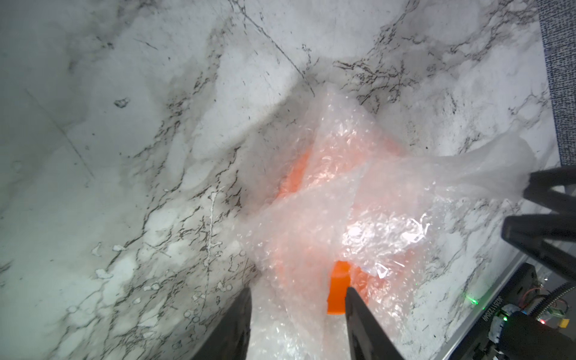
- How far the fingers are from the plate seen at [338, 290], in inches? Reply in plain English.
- Distance from the fingertips to the plate seen at [338, 290]: 3.2 inches.
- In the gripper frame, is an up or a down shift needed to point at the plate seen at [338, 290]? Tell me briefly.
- The gripper should go down.
